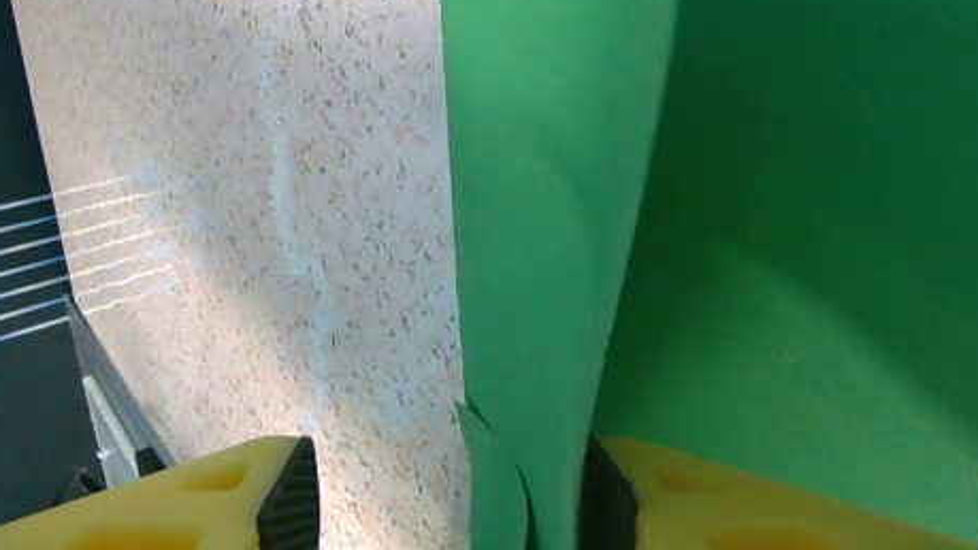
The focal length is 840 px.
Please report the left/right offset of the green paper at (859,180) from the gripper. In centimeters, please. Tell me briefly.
Probably 4.7 centimetres to the right.
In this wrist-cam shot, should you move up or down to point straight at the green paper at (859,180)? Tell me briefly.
Up, as the camera sees it.
